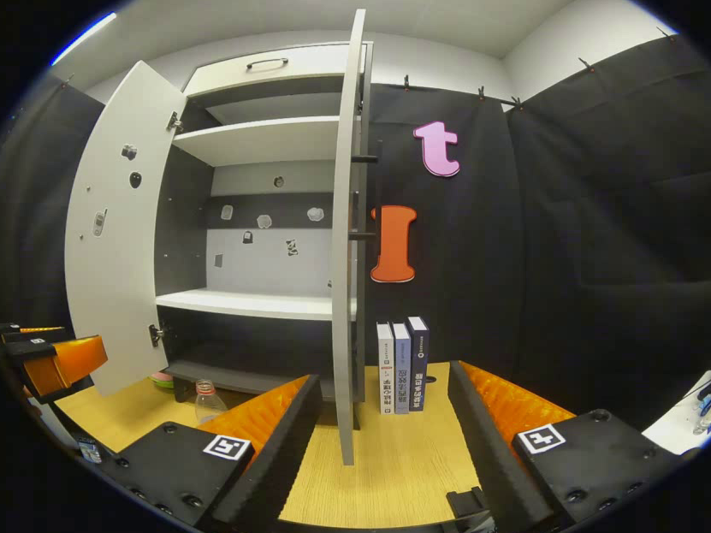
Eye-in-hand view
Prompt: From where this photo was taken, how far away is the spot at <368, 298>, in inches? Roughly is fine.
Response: 40 inches

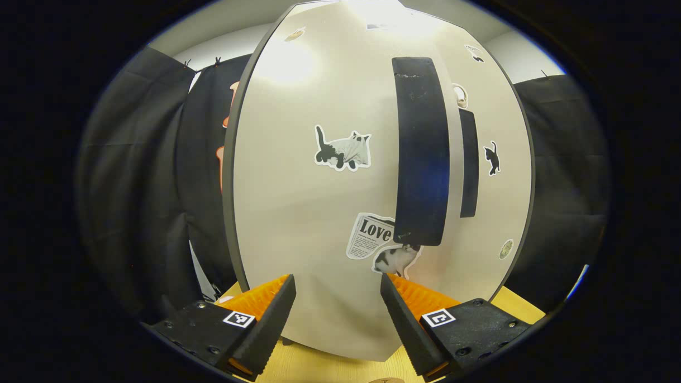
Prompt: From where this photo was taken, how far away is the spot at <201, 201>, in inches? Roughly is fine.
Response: 21 inches

